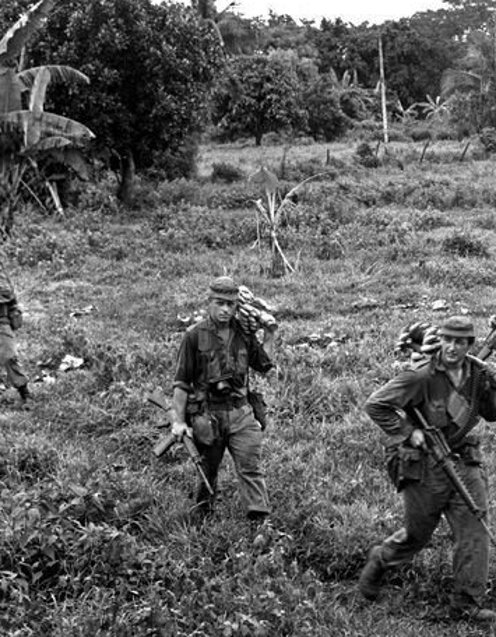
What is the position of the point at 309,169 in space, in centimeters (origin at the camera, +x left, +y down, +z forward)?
(-170, -411, 2510)

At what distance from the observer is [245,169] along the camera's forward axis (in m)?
26.4

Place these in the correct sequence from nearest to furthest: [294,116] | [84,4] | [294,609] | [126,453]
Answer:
[294,609], [126,453], [84,4], [294,116]

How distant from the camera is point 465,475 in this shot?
5.14 m

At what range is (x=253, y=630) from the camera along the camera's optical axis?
4.51 m

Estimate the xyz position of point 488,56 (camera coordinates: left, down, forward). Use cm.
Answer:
(-979, -1067, 3676)

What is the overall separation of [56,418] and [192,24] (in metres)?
15.9

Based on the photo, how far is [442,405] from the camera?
5.15m

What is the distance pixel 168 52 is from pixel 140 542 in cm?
1692

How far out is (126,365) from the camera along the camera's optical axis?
9.49 meters

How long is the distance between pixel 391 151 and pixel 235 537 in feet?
85.1

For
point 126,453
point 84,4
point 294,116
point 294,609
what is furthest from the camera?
point 294,116

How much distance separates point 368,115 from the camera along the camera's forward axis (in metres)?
41.7

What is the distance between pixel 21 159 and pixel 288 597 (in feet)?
49.3

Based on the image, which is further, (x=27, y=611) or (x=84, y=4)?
(x=84, y=4)

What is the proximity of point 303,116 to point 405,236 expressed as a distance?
52.0 ft

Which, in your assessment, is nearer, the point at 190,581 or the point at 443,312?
the point at 190,581

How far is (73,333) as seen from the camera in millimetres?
11092

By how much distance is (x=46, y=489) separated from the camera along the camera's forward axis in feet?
20.3

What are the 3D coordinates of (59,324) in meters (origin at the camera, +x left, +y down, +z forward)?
(2.47, 0.08, 12.02)

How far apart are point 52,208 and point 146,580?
1670cm

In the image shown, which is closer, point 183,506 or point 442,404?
point 442,404

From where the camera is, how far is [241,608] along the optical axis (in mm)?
4835
